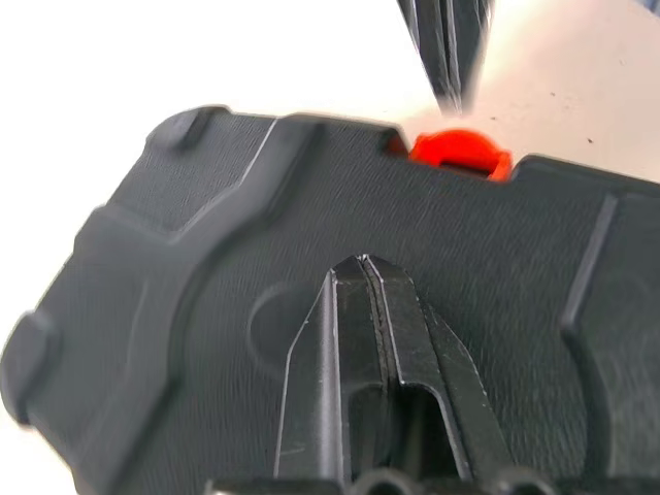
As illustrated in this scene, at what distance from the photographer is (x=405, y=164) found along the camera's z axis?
0.117 meters

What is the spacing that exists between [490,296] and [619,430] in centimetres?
3.5

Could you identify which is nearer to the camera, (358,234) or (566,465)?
(566,465)

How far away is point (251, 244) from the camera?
12.8 cm

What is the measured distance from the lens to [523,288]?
94 millimetres

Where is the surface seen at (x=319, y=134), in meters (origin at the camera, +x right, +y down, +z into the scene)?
(-0.003, -0.038, 0.135)

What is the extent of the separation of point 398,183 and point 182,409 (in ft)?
0.286

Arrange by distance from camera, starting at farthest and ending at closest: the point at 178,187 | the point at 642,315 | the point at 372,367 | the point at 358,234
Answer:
the point at 178,187
the point at 358,234
the point at 642,315
the point at 372,367

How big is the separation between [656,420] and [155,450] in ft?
0.389

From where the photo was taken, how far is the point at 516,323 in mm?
92

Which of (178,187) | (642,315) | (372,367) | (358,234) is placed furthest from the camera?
(178,187)

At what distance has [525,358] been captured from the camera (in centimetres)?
8.8

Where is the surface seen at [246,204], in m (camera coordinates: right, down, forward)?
(-0.026, -0.015, 0.133)

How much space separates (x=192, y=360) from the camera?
117 millimetres

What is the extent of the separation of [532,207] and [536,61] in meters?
0.112

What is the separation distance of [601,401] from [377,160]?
0.265 feet

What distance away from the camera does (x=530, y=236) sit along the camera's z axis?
0.098 meters

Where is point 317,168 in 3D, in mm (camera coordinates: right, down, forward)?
(-3, -26, 129)

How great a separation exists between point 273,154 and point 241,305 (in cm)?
5.3

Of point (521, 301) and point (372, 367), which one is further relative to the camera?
point (521, 301)

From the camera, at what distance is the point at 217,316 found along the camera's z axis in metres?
0.121

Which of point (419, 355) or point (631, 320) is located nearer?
point (419, 355)

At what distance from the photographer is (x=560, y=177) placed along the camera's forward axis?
99mm
